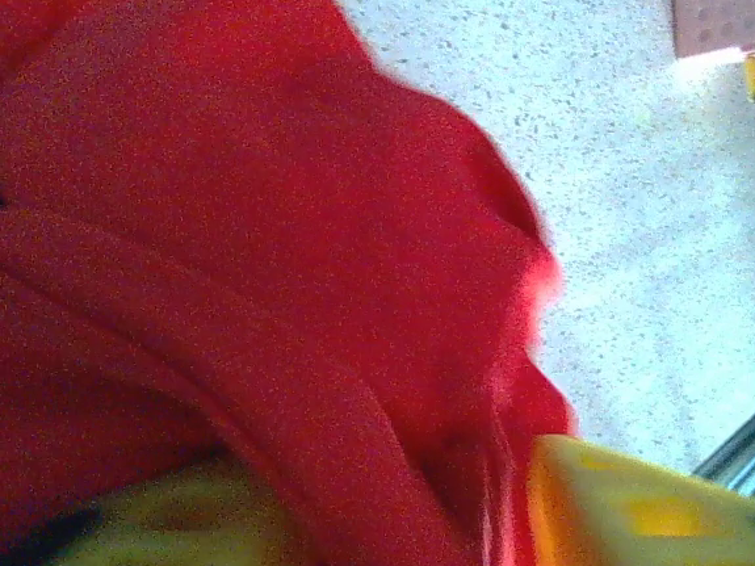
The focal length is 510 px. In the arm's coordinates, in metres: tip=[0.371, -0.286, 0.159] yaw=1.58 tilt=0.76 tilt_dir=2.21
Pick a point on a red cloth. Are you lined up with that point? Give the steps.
Red cloth: pixel (231, 131)
Where the gripper would land if lowered straight down: (216, 341)
Error right in the picture ≈ -0.015 m (as if seen from straight overhead; perspective puts the point's pixel right of the landing spot)
Error up in the picture ≈ 0.068 m
Picture right, in the arm's axes = (cos(yaw), sin(yaw)) = (cos(1.58), sin(1.58)) = (-0.009, 1.000)
Picture up, in the arm's axes = (-sin(yaw), cos(yaw)) = (-1.000, -0.009)
Move = error right · picture right + error up · picture up = -0.015 · (-0.009, 1.000) + 0.068 · (-1.000, -0.009) = (-0.068, -0.016) m
Goal = tip + move = (0.371, -0.286) + (-0.068, -0.016) = (0.303, -0.302) m
Length of the move = √((-0.068)² + (-0.016)²) = 0.070 m
Lined up (within 0.02 m)? 0.070 ≥ 0.02, so no
